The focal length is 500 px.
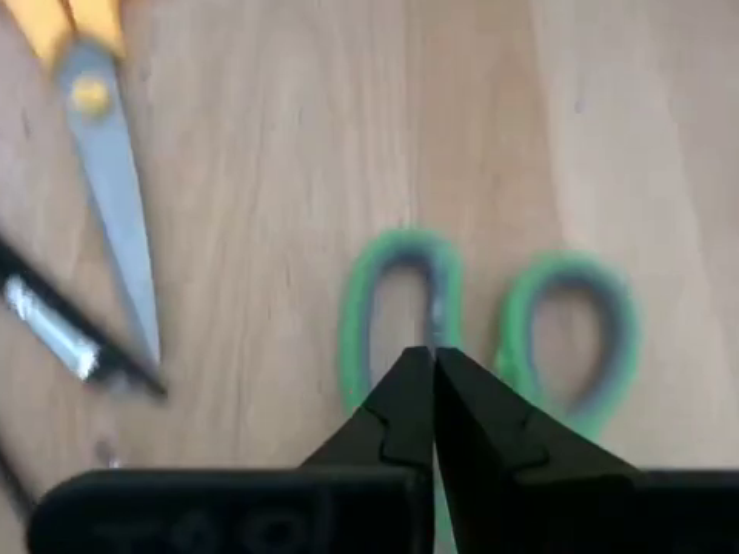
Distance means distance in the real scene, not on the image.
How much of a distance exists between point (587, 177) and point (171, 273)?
0.436 feet

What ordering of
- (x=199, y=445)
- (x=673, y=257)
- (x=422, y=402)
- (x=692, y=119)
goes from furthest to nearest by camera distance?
(x=692, y=119), (x=673, y=257), (x=199, y=445), (x=422, y=402)

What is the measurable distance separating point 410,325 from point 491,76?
0.096 m

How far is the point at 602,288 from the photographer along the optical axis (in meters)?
0.150

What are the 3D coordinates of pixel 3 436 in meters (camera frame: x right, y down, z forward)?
(-0.089, 0.039, 0.123)

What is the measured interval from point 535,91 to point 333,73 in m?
0.070

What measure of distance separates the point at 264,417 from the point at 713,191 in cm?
16.2

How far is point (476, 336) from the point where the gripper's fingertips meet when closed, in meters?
0.037

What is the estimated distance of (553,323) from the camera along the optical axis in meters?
0.145

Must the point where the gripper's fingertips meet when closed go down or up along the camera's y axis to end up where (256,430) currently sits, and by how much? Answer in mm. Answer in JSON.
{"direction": "down", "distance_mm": 20}

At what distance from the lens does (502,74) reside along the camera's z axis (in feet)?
0.576

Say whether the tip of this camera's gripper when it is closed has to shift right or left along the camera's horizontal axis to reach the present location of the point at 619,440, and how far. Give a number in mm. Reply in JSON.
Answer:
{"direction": "right", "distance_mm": 55}

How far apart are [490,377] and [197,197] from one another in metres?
0.103

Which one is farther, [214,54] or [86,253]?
[214,54]

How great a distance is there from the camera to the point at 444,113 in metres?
0.167

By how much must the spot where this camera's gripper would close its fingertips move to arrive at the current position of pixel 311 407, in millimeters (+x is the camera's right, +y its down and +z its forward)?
(-28, 15, 23)

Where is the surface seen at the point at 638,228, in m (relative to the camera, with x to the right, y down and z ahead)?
(0.086, -0.016, 0.158)

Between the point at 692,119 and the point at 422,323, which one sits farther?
the point at 692,119

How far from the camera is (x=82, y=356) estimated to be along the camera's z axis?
0.130 metres

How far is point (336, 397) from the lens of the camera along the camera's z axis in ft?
0.435

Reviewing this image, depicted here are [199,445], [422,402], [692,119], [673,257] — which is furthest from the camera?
[692,119]

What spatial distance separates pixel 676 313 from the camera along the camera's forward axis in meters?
0.149

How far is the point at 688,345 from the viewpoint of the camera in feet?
0.478

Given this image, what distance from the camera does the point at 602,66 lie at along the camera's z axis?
181mm

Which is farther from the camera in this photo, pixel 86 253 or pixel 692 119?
pixel 692 119

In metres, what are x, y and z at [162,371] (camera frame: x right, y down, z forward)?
(-0.054, 0.025, 0.131)
